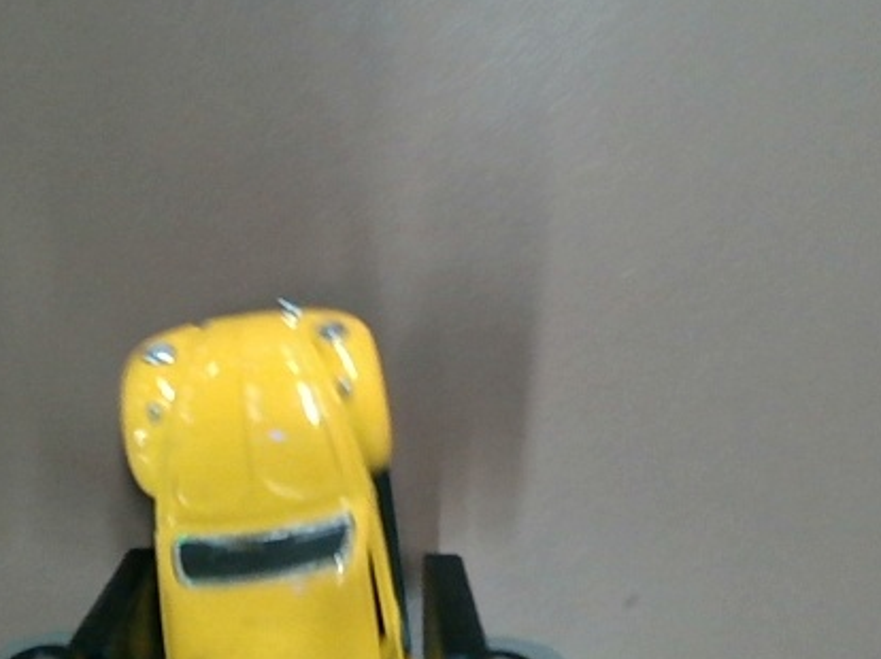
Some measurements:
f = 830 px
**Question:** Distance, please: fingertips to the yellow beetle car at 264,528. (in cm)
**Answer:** The gap is 4.0 centimetres.

